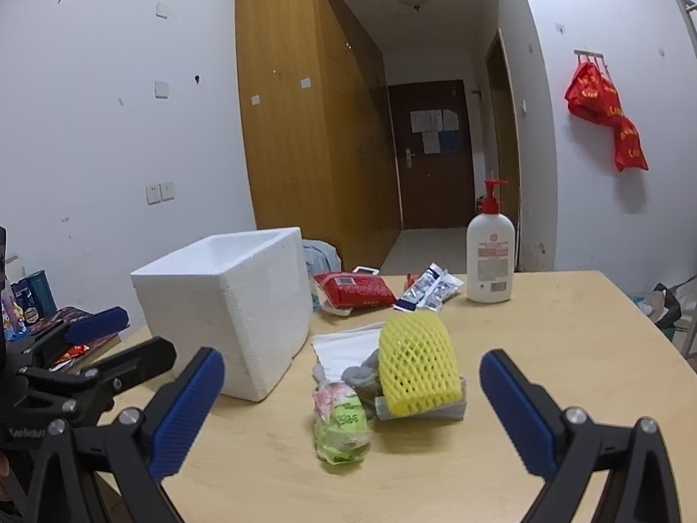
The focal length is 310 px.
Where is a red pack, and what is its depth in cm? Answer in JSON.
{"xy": [346, 290], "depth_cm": 48.3}
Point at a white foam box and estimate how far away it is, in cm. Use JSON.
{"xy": [235, 295], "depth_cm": 28.3}
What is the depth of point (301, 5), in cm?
142.3
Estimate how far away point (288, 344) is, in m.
0.38
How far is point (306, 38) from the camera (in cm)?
150.1
